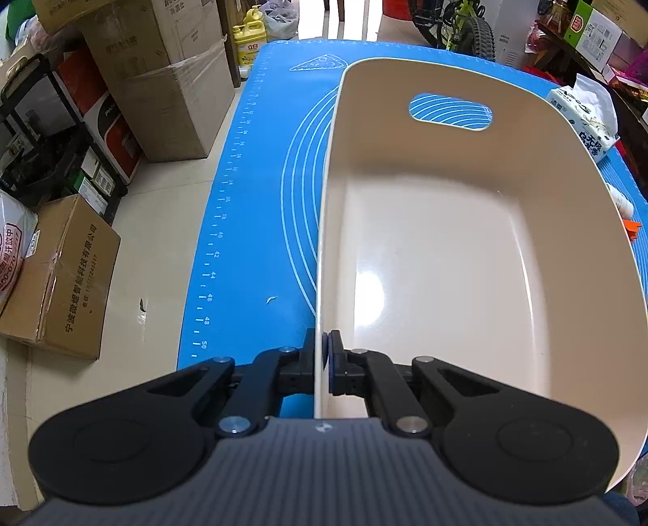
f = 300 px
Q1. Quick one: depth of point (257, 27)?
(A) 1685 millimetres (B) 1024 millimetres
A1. (B)

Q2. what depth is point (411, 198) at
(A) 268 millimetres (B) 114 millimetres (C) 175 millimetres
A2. (A)

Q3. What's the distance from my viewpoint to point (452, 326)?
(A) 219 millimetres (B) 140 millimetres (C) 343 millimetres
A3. (A)

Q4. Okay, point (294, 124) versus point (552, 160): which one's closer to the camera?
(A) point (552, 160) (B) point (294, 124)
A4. (A)

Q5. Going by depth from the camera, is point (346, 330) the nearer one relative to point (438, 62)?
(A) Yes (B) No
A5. (A)

